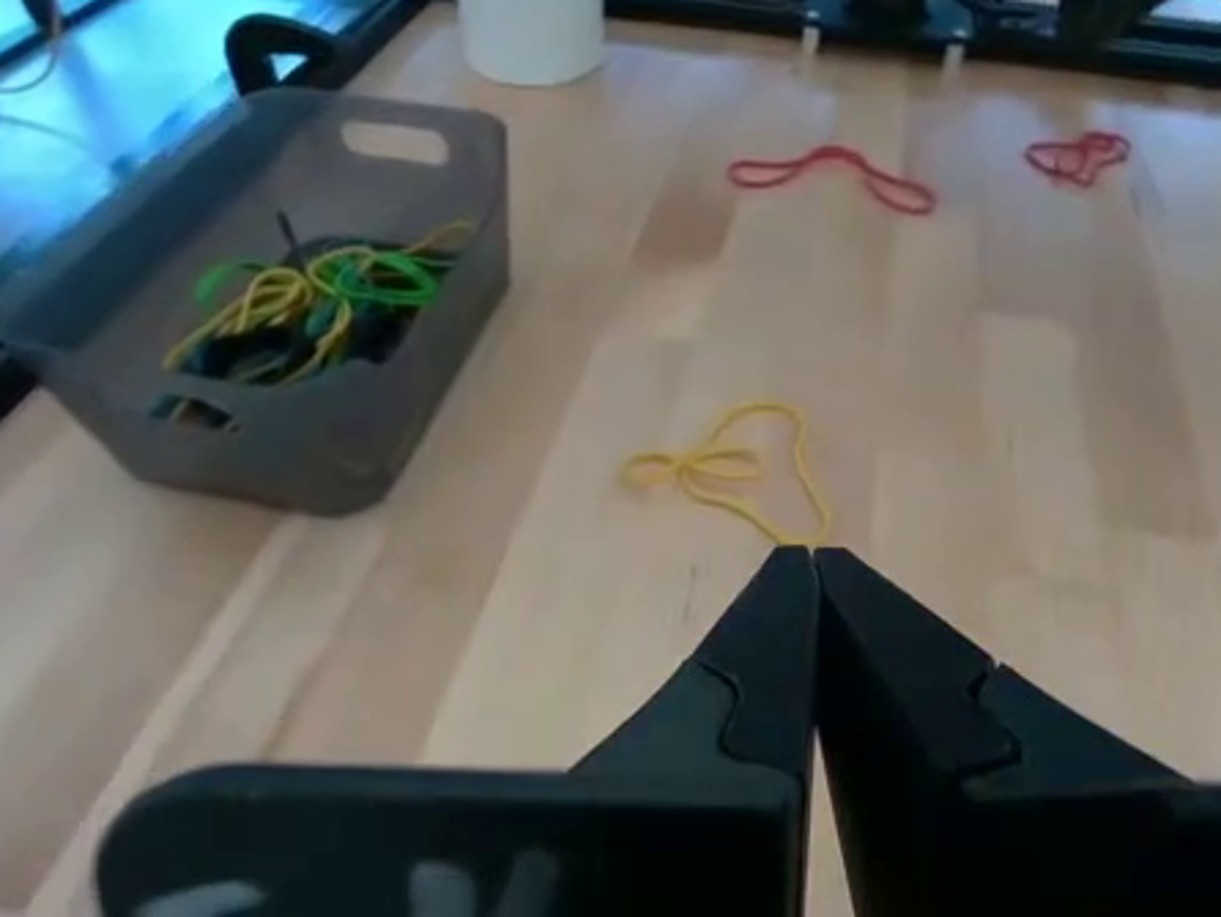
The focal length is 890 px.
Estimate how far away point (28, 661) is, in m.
0.309
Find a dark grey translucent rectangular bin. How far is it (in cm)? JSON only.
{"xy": [373, 168], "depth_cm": 45.9}
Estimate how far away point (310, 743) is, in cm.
29.3
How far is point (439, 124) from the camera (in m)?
0.430
